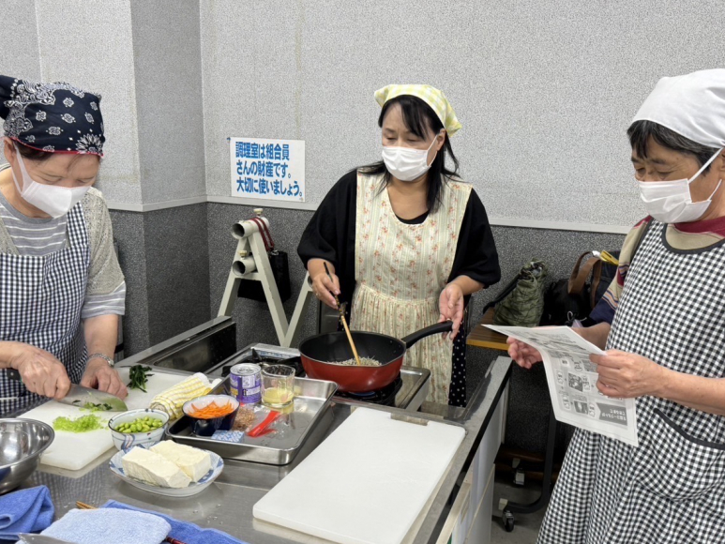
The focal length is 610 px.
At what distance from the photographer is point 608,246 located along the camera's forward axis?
2729 millimetres

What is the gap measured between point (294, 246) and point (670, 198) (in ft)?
7.60

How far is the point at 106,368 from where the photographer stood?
1.44 meters

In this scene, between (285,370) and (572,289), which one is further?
(572,289)

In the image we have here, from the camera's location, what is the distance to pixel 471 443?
1.25 metres

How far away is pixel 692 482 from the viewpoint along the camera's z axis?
1250 millimetres

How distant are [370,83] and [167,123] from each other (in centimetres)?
104

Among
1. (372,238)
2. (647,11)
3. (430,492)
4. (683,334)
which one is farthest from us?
(647,11)

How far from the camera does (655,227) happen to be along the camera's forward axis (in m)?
1.46

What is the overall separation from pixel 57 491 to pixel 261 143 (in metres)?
2.45

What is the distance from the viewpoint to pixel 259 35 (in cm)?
314

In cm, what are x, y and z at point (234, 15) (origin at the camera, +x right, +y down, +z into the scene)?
(-66, -132, 317)

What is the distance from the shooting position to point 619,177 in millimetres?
2669

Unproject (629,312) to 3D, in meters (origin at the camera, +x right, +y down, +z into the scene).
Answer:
(0.62, 0.10, 1.40)

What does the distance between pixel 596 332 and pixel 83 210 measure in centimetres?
136

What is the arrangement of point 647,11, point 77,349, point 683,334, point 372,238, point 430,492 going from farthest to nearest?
point 647,11, point 372,238, point 77,349, point 683,334, point 430,492

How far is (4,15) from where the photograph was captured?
9.61ft

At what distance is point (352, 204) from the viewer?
6.83 feet

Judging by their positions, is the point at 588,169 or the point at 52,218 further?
the point at 588,169

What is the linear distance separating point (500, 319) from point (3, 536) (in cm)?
213

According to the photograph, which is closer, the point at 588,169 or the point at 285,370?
the point at 285,370

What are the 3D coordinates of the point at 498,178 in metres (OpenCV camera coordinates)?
(0.64, -0.44, 2.85)

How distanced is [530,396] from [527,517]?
575 millimetres
